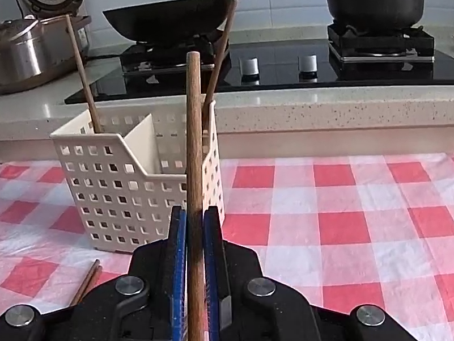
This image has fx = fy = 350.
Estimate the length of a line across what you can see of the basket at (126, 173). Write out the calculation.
Physical size ≈ 16.0 cm
Opposite edges: (118, 106), (122, 251)
Size in pixels = √((122 - 118)² + (251 - 106)²) = 145 px
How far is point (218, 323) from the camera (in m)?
0.071
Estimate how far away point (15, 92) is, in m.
0.850
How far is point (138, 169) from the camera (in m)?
0.307
